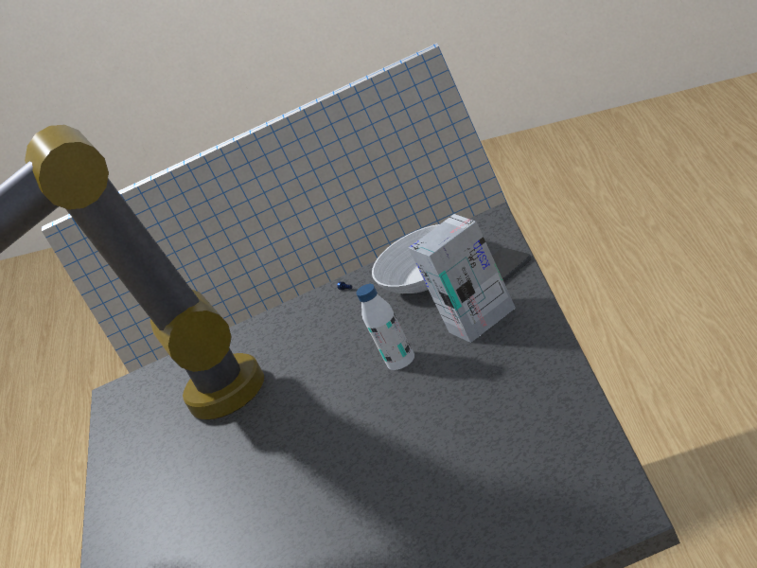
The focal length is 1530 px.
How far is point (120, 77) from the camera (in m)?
5.360
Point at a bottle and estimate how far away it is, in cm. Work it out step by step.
Location: (384, 328)
Edges: (370, 333), (397, 319)
Apparent size = √((397 − 370)² + (333 − 319)²) = 30 px
True size ≈ 4.7 cm
Depth = focal length × true size ÷ apparent size = 1530 × 4.7 ÷ 30 = 239.7 cm
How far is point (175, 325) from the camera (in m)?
2.403
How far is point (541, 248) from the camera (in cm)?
436.5
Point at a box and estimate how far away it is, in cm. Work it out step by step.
Location: (462, 277)
Edges: (438, 226), (487, 329)
Apparent size = √((487 − 438)² + (329 − 226)²) = 114 px
True size ≈ 18.0 cm
Depth = focal length × true size ÷ apparent size = 1530 × 18.0 ÷ 114 = 241.6 cm
